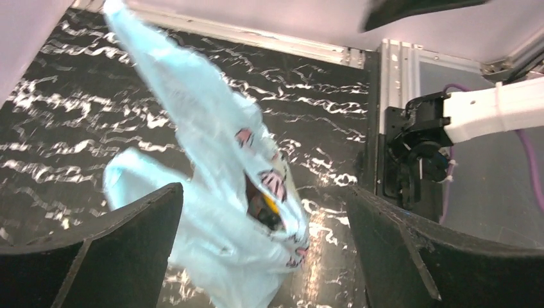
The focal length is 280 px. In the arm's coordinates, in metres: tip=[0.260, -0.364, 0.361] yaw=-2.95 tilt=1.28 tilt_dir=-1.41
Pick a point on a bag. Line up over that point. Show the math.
Bag: pixel (238, 255)
Spot straight below the gripper: (251, 228)
Error right in the picture ≈ -0.011 m
Error up in the picture ≈ -0.023 m
Picture right, in the arm's axes = (cos(yaw), sin(yaw)) = (cos(-2.95), sin(-2.95)) = (-0.982, -0.190)
Picture up, in the arm's axes = (-sin(yaw), cos(yaw)) = (0.190, -0.982)
Move = error right · picture right + error up · picture up = -0.011 · (-0.982, -0.190) + (-0.023) · (0.190, -0.982) = (0.006, 0.025) m
Goal = tip + move = (0.260, -0.364) + (0.006, 0.025) = (0.266, -0.339) m
Length of the move = √(0.006² + 0.025²) = 0.026 m
Already lined up (within 0.02 m)? 0.026 ≥ 0.02, so no
